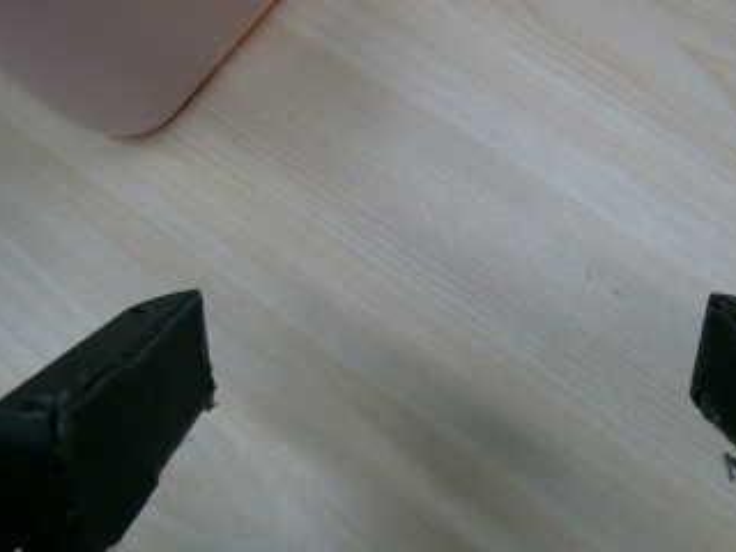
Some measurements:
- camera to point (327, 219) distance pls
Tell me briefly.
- 15.4 centimetres.
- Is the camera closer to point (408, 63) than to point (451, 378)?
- No.
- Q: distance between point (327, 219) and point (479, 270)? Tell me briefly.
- About 4.8 centimetres, straight-line.
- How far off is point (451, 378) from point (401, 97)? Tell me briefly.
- About 9.0 centimetres.
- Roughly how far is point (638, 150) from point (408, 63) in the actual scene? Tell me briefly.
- 7.9 centimetres or so.
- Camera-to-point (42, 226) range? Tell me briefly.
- 16.2 centimetres or so.
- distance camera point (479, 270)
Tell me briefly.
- That's 14.6 centimetres.
